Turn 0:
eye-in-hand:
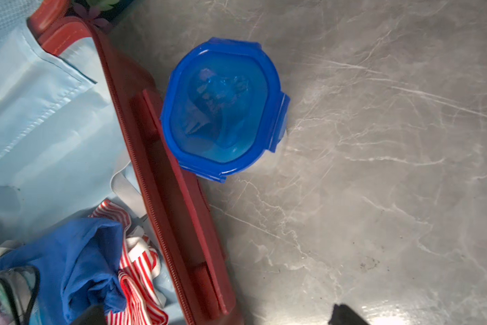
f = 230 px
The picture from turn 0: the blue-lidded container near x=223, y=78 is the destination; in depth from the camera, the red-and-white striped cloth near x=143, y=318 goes closer
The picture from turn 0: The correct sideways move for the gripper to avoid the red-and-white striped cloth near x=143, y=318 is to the right.
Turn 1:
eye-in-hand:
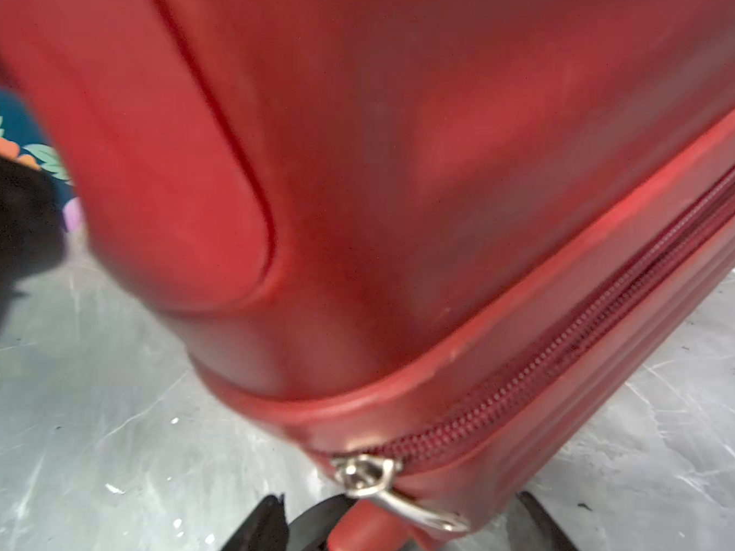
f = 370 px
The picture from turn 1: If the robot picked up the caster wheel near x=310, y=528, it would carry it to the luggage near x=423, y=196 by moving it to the right in the frame.
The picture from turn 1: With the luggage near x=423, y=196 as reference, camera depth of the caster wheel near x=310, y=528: farther.
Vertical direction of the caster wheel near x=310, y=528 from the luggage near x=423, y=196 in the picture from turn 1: down
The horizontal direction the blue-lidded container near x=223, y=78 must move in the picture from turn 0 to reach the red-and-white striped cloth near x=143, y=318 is left.
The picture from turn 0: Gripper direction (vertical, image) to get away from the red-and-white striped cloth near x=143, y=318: up.
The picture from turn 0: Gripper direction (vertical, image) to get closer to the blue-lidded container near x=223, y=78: up.
